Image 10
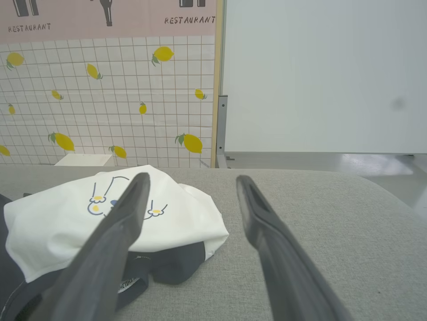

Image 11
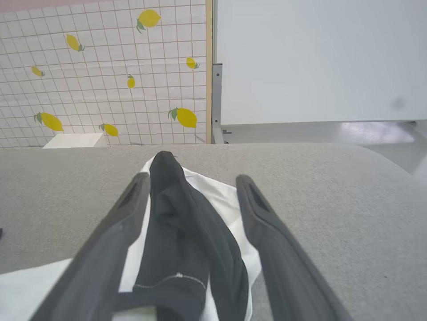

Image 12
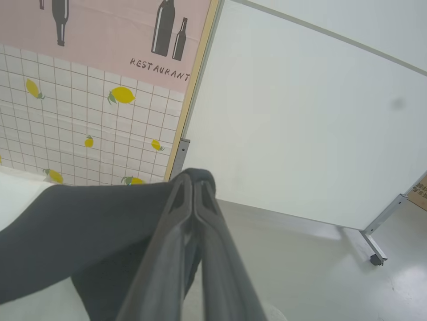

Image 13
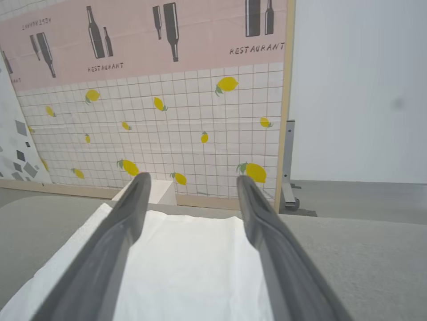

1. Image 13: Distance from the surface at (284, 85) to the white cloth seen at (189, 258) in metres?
0.612m
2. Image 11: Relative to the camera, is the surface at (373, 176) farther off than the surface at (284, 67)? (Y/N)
N
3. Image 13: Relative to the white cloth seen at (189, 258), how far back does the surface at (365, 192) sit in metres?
0.672m
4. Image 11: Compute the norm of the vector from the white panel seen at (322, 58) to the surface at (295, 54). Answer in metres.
0.111m
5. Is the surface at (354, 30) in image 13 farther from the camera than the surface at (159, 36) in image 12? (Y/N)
Y
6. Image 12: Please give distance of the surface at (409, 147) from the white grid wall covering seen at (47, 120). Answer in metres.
1.345m
